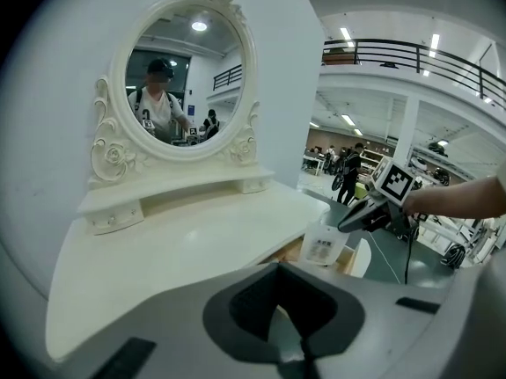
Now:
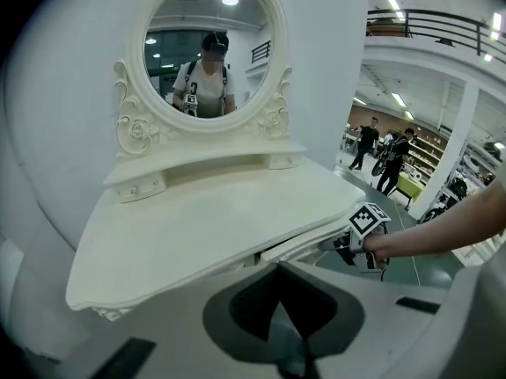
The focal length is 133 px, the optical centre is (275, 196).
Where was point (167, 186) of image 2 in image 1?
[145, 216]
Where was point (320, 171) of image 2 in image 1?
[288, 191]
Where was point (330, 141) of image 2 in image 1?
[292, 163]
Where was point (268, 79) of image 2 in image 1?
[239, 111]
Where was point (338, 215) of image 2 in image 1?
[309, 227]
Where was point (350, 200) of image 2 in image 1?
[317, 214]
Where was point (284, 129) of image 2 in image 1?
[253, 156]
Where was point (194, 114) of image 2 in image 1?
[168, 141]
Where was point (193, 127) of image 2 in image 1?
[169, 154]
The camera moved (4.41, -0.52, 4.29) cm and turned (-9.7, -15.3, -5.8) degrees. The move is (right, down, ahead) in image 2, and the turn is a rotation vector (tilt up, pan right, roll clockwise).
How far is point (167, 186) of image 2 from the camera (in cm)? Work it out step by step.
Same point in image 1: (145, 216)
Lens distortion: too large to triangulate
Depth: about 37.5 cm
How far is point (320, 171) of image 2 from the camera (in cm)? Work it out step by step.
Same point in image 1: (288, 191)
Lens distortion: small
With the camera's turn undone = (288, 191) rotated by (9.7, 15.3, 5.8) degrees = (328, 170)
Shift in x = 328 - 320 = 8 px, too small to triangulate
Depth: about 60.4 cm
